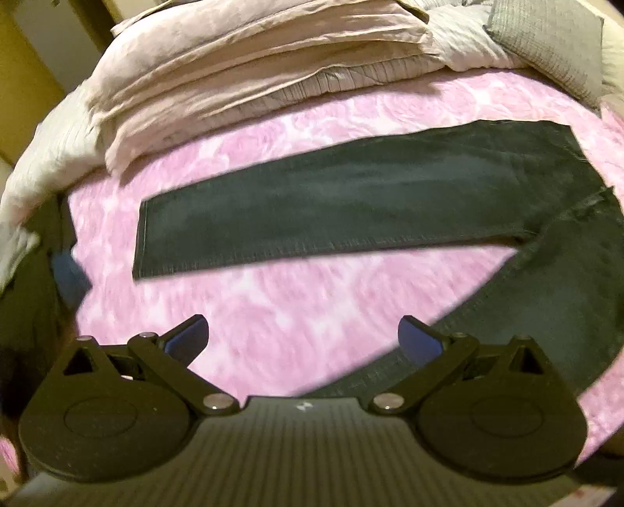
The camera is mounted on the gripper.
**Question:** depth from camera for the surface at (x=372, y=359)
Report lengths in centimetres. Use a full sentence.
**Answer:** From the lens, the surface at (x=372, y=359) is about 31.9 centimetres away.

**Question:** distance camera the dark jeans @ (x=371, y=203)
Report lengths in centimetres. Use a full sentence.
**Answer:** In this image, the depth of the dark jeans @ (x=371, y=203) is roughly 41.8 centimetres.

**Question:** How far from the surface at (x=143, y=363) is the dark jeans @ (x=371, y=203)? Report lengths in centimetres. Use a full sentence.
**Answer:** A string stretched from the dark jeans @ (x=371, y=203) to the surface at (x=143, y=363) would measure 38.6 centimetres.

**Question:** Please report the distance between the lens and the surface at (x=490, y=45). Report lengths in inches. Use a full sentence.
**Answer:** The range from the camera to the surface at (x=490, y=45) is 17.9 inches.

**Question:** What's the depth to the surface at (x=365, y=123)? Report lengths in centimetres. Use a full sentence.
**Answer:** The distance between the lens and the surface at (x=365, y=123) is 49.5 centimetres.

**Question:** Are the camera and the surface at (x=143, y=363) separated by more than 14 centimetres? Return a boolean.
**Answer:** False

